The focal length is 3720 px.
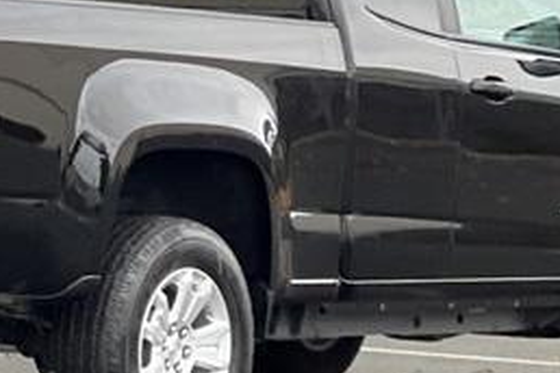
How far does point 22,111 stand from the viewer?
11099 mm

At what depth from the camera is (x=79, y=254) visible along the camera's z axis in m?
11.3

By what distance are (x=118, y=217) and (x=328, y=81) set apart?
0.98 metres

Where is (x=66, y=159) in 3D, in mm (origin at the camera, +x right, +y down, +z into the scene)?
(-647, -82, 11231)

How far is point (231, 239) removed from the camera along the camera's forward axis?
40.7ft

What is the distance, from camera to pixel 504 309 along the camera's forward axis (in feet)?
44.7

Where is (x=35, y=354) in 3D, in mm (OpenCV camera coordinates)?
(-777, 536, 11814)

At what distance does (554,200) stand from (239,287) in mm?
1965

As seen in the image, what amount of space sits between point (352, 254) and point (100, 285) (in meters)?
1.35

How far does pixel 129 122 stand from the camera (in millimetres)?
11426

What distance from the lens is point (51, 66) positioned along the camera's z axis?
441 inches

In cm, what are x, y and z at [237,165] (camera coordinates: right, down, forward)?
(-14, -7, 1218)

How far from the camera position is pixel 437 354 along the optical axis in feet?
55.6

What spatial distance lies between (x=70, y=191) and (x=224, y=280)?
33.0 inches

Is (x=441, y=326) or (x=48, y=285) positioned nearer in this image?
(x=48, y=285)

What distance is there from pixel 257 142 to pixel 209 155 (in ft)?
0.63

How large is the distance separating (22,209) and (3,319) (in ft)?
2.21

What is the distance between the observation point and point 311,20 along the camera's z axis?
12604 millimetres

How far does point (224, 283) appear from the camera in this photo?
11899 millimetres
